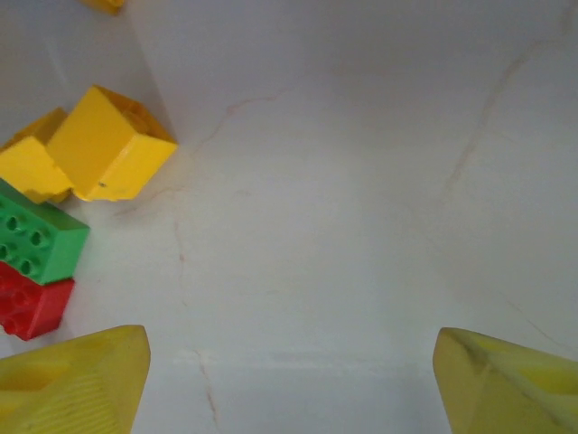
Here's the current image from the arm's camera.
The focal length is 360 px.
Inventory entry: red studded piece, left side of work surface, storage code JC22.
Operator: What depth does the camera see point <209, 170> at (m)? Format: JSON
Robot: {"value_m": 0.171}
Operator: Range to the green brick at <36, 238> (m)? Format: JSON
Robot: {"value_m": 0.174}
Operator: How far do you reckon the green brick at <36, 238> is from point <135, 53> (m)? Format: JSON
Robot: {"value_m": 0.104}
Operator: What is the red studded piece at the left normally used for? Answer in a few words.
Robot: Building toy structures
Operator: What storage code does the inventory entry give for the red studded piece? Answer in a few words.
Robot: Storage code JC22
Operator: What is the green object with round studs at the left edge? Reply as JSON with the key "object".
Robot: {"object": "toy building brick"}
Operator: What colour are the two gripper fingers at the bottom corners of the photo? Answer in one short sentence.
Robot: The gripper fingers are yellow.
